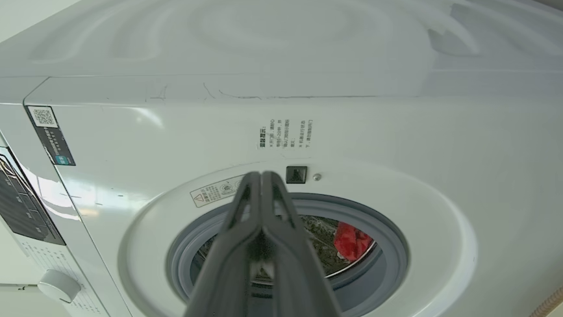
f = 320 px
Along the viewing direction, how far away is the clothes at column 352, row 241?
Around 23.8 inches.
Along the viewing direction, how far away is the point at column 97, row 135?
Around 11.1 inches.
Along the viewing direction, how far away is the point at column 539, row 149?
Around 12.6 inches.
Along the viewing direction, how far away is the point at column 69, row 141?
Around 11.2 inches.
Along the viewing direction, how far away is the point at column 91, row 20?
Around 17.4 inches.
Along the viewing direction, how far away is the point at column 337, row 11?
Around 20.7 inches.
